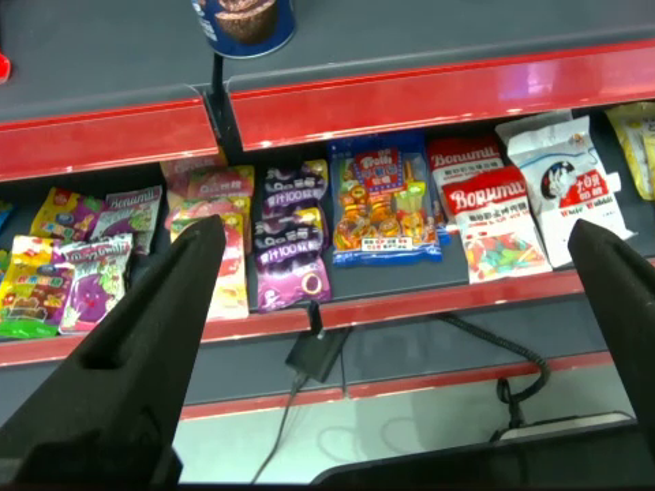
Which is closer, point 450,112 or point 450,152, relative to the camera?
point 450,112

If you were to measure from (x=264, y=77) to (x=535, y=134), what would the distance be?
1.774 ft

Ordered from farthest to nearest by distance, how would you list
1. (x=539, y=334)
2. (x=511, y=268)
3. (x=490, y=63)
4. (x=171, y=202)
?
1. (x=539, y=334)
2. (x=171, y=202)
3. (x=511, y=268)
4. (x=490, y=63)

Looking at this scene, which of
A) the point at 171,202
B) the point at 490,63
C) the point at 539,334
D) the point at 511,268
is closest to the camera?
the point at 490,63

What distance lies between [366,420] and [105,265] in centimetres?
70.9

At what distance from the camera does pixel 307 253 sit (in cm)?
68.9

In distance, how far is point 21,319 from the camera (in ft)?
2.644

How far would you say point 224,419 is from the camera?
1.141m

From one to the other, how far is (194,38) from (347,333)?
31.50 inches

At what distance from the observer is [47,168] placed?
13.29 inches

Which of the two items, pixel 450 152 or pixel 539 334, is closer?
pixel 450 152

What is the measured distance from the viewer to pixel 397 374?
101.1cm

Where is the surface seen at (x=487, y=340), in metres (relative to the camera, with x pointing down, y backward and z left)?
(0.220, -1.001, -0.372)

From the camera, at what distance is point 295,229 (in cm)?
71.1

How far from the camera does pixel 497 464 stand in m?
0.234

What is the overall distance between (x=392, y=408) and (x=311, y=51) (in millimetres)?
988

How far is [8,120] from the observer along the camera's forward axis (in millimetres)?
324

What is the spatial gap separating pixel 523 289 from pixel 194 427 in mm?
884

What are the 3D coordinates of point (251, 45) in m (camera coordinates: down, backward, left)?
(-0.134, -0.305, 0.050)

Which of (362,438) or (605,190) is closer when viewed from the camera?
(605,190)

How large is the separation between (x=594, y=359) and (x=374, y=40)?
1.007m

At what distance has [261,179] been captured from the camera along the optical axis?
0.772m

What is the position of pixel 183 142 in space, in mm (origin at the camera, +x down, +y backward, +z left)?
(-71, -318, 98)
